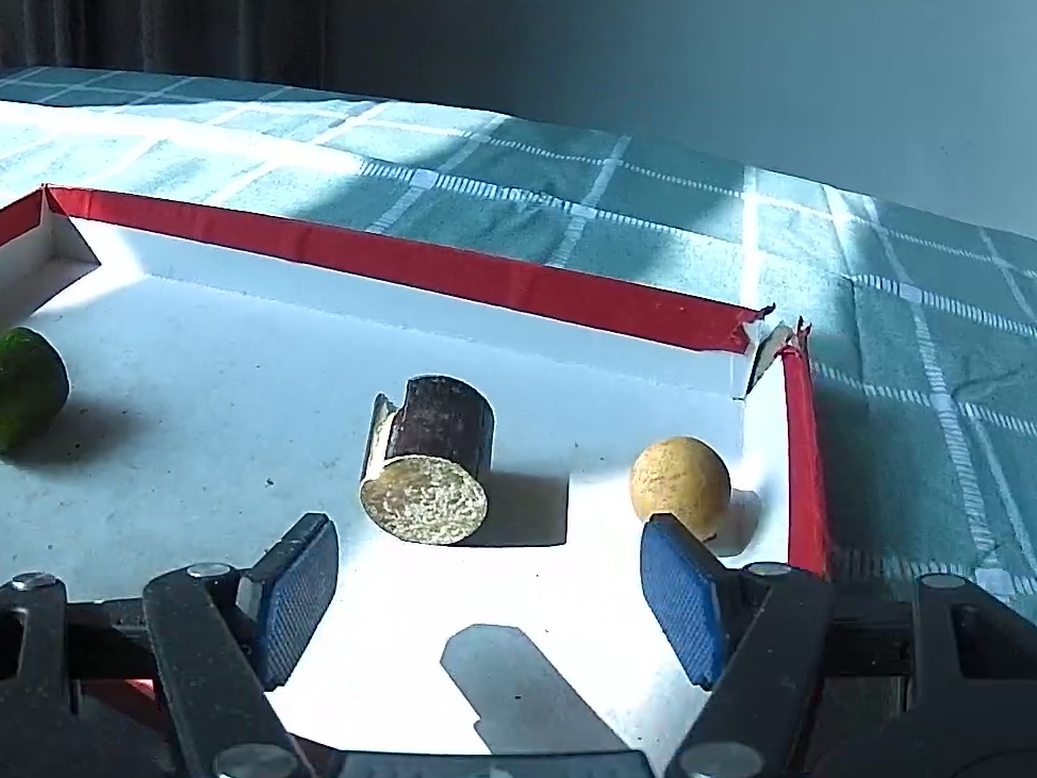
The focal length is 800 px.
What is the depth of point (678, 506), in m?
0.210
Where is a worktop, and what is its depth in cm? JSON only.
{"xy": [980, 439], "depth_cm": 27.8}
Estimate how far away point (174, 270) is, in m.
0.320
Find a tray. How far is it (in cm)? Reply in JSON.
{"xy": [390, 252], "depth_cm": 29.8}
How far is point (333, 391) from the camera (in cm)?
26.7
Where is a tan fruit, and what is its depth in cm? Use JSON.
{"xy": [678, 477], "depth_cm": 21.1}
